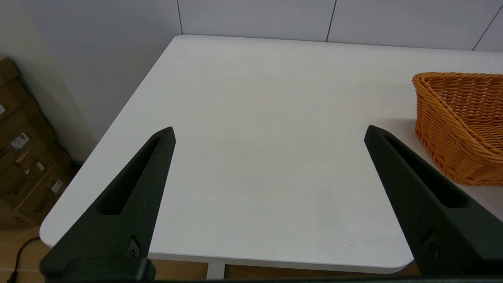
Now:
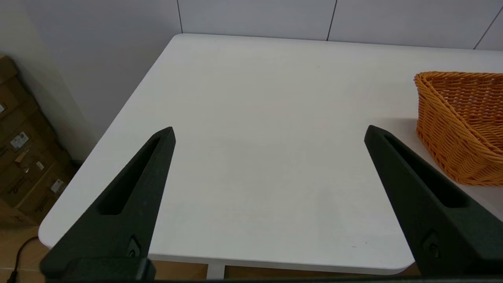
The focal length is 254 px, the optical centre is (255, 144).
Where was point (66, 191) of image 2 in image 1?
[66, 191]
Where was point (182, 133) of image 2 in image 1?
[183, 133]
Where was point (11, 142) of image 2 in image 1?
[12, 143]
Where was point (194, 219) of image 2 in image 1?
[194, 218]
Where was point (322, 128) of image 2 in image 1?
[321, 128]
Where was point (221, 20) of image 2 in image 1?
[221, 21]
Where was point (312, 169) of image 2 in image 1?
[311, 169]
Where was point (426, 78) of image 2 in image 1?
[424, 79]
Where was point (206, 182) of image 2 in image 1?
[205, 182]
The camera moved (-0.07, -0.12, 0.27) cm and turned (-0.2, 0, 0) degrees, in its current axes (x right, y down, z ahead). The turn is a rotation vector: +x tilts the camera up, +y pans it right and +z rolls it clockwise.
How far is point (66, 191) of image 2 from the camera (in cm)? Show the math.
Match in image 1: (66, 191)
Lens distortion: small
With the camera's turn undone = (66, 191) rotated by (0.2, 0, 0) degrees = (66, 190)
Shift in y = 190 - 191 = -1 px, too small to triangulate
Depth ≈ 31.4 cm
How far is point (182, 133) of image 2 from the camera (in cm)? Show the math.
Match in image 1: (183, 133)
Lens distortion: small
With the camera's turn undone = (183, 133) rotated by (0.2, 0, 0) degrees = (183, 132)
Shift in x = 183 - 182 = 1 px, too small to triangulate
Depth ≈ 40.3 cm
